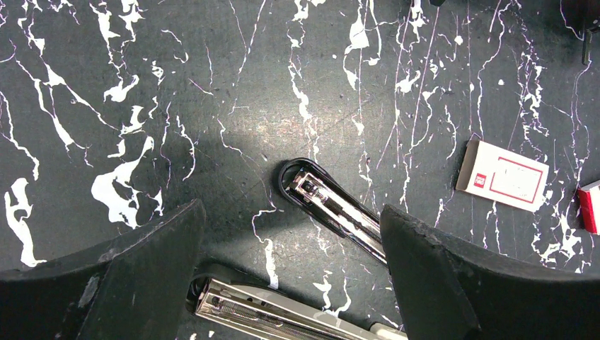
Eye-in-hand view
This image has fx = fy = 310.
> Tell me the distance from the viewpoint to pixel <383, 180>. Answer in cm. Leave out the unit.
22.1
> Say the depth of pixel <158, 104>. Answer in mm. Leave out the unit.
187
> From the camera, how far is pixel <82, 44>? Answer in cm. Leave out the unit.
17.6
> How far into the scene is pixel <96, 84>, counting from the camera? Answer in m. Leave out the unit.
0.179
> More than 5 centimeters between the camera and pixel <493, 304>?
yes
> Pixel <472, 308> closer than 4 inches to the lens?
yes
